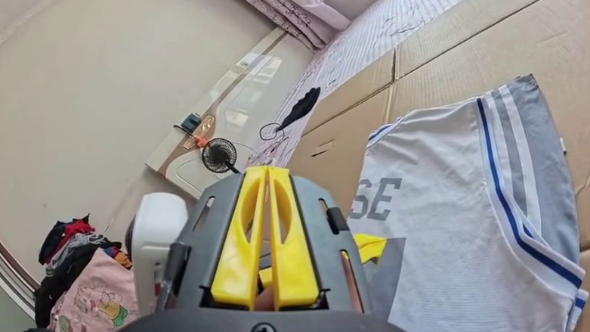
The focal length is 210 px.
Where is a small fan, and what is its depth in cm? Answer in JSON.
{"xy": [218, 156], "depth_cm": 144.8}
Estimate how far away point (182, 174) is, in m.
1.70
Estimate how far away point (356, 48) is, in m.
1.46
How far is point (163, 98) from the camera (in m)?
1.92
